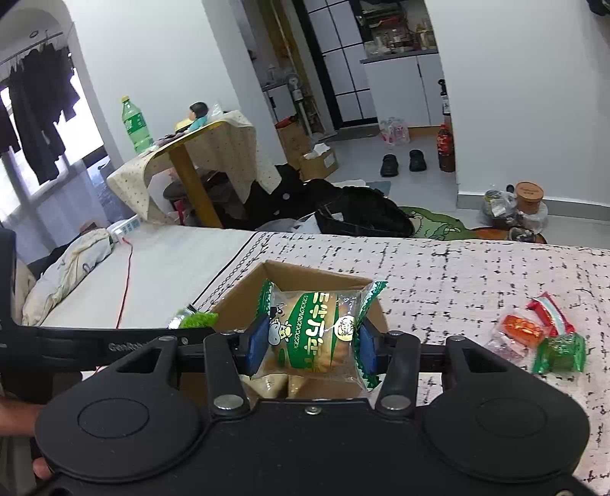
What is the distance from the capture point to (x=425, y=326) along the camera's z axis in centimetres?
30.5

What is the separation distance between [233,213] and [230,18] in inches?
50.49

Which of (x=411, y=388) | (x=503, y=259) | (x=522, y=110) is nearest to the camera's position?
(x=411, y=388)

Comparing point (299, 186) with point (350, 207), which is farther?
point (299, 186)

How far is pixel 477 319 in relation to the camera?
284 mm

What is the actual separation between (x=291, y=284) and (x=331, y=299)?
21.3 cm

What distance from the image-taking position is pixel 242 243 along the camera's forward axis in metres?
0.61

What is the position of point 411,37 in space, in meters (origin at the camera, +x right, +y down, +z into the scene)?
(0.872, -1.893, 1.886)

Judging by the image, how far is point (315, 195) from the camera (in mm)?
1562

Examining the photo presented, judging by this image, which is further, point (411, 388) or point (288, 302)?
point (288, 302)

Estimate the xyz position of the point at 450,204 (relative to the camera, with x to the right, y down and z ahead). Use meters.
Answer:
(0.687, -0.233, 1.297)

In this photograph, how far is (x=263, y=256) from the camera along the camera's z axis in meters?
0.54

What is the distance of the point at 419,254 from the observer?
40.0 cm

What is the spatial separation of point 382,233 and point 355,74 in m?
2.38

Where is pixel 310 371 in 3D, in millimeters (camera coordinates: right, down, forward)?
(-1, 53, 119)

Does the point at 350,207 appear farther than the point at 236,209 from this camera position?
No

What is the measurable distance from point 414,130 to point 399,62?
622 millimetres

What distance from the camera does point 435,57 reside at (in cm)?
171.7

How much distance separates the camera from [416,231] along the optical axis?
121.3 centimetres

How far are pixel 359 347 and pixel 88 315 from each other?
0.79 meters

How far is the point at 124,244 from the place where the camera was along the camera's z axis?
0.91 m

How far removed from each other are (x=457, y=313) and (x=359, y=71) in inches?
117.96

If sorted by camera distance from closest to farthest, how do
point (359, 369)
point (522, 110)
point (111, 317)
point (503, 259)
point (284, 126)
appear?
point (359, 369)
point (503, 259)
point (111, 317)
point (522, 110)
point (284, 126)
